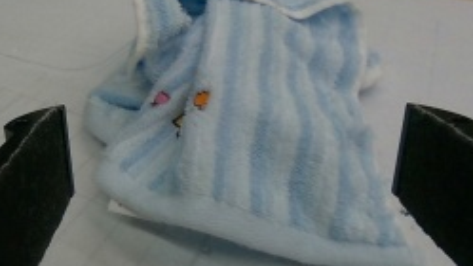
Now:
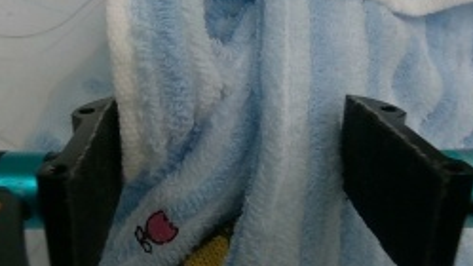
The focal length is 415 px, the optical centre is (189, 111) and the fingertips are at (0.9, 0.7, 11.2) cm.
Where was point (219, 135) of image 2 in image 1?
[186, 52]
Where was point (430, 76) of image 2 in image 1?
[306, 39]
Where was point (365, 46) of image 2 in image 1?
[261, 18]
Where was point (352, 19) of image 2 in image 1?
[254, 9]
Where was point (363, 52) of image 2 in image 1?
[260, 20]
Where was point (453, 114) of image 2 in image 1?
[325, 60]
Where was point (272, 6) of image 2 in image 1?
[211, 5]
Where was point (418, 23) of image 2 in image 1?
[305, 24]
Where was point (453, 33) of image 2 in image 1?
[326, 28]
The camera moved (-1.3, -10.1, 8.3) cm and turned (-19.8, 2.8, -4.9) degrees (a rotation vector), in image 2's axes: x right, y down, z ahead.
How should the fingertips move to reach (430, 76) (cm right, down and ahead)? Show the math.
In image 1: (306, 39)
Lens distortion: small
Without the rotation = (306, 39) rotated by (19.8, -2.8, 4.9) degrees = (311, -111)
Shift in y = -111 - 76 = -187 px
Pixels from centre = -111 - 111 = -222 px
Depth = (focal length × move down - pixels from centre × move ahead) / shift = (415 × (-10.1) - (-222) × 8.3) / (-187) = (-4191.5 - (-1842.6)) / (-187) = -2348.9 / (-187) = 12.6 cm
Right of the camera = (x - centre x) × depth / focal length = (430 - 189) × 12.6 / 415 = 7.3 cm
Down from the camera = (y - centre y) × depth / focal length = (76 - 111) × 12.6 / 415 = -1.1 cm
Offset = (right, down, depth) - fingertips = (7.3, -1.1, 12.6) - (0.9, 0.7, 11.2) = (6.4, -1.8, 1.4) cm
Between the fingers? no
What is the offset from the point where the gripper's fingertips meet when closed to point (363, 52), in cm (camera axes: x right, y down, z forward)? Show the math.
In image 1: (260, 20)
Lens distortion: small
Without the rotation = (260, 20) rotated by (19.8, -2.8, 4.9) degrees = (263, -141)
Shift in y = -141 - 52 = -193 px
Pixels from centre = -141 - 111 = -252 px
Depth = (focal length × move down - pixels from centre × move ahead) / shift = (415 × (-10.1) - (-252) × 8.3) / (-193) = (-4191.5 - (-2091.6)) / (-193) = -2099.9 / (-193) = 10.9 cm
Right of the camera = (x - centre x) × depth / focal length = (363 - 189) × 10.9 / 415 = 4.6 cm
Down from the camera = (y - centre y) × depth / focal length = (52 - 111) × 10.9 / 415 = -1.5 cm
Offset = (right, down, depth) - fingertips = (4.6, -1.5, 10.9) - (0.9, 0.7, 11.2) = (3.7, -2.2, -0.3) cm
Between the fingers? no
